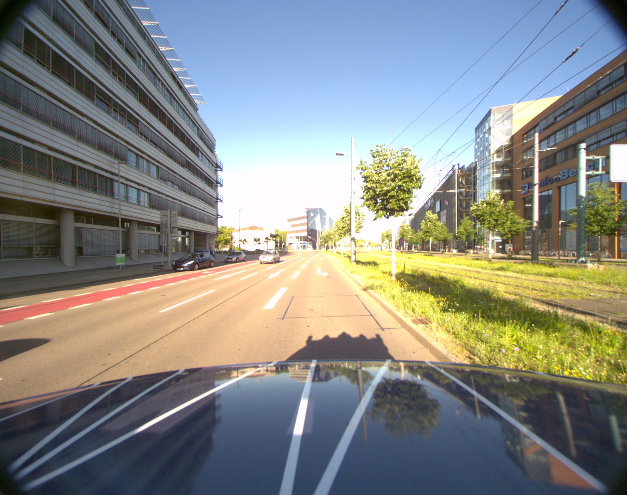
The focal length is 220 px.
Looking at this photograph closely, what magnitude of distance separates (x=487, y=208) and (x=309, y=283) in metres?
18.8

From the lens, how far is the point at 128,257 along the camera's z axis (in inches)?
804

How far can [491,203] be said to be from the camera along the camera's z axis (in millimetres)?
19251

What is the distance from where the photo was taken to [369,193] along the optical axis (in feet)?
30.0

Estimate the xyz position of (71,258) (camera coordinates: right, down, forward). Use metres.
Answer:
(-16.30, 0.59, 14.78)

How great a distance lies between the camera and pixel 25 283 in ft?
37.7

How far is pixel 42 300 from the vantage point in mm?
8526

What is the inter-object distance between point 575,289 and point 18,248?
2773 centimetres

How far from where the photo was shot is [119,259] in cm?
1775

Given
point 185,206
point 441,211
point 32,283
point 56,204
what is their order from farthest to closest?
point 441,211 > point 185,206 > point 56,204 > point 32,283

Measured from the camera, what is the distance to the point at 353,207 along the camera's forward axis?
1627 cm

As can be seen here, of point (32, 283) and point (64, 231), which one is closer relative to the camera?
point (32, 283)

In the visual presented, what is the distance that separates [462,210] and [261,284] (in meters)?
63.7

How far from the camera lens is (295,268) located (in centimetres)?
1810

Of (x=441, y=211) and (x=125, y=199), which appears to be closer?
(x=125, y=199)

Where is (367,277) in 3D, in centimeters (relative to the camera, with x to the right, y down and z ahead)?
(254, 132, 1070)

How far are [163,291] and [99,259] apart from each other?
42.8 feet

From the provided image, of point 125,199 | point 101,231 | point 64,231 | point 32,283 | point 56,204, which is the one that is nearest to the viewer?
point 32,283

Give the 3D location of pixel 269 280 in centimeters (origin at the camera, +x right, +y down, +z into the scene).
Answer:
(-246, 163, 1184)

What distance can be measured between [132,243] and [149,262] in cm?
272

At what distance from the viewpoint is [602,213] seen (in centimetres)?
2055

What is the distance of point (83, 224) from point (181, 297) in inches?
594

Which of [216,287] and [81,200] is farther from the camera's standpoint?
[81,200]
